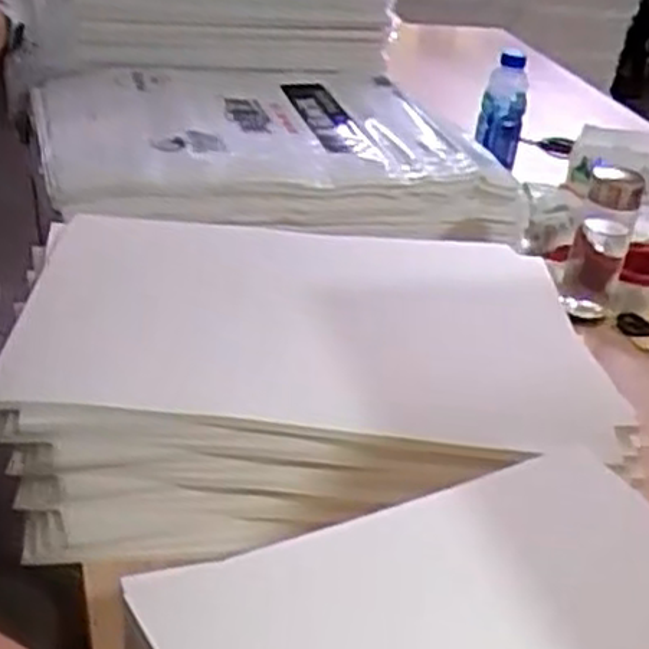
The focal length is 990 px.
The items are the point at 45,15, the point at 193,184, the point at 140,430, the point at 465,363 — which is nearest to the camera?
the point at 140,430

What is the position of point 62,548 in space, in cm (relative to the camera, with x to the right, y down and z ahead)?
(-20.4, 17.5, 77.3)

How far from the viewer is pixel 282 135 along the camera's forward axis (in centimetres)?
140.9

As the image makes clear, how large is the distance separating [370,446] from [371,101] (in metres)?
0.889

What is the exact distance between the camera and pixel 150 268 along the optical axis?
108.9cm

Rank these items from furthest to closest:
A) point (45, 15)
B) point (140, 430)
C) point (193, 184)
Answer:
point (45, 15) → point (193, 184) → point (140, 430)

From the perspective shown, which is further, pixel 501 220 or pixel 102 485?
pixel 501 220

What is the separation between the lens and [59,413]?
0.775m

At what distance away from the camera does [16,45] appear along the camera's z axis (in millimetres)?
1484

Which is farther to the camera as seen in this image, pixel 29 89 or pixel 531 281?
pixel 29 89

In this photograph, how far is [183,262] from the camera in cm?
108.6

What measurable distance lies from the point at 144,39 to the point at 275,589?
1.129 metres

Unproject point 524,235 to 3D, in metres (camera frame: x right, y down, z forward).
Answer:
(0.284, -0.126, 1.404)

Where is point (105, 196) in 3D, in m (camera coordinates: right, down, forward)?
(-0.264, -0.154, 1.206)

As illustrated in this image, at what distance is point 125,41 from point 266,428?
94.9 centimetres

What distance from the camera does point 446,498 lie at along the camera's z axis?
0.692 metres

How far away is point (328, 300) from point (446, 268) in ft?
0.464

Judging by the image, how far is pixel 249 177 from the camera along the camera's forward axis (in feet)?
4.271

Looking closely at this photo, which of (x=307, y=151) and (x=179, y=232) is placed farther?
(x=307, y=151)

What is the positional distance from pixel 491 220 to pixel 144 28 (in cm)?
61.0

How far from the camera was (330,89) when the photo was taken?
1.563 m

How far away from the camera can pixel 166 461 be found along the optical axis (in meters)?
0.788

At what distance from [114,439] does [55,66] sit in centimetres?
88.9
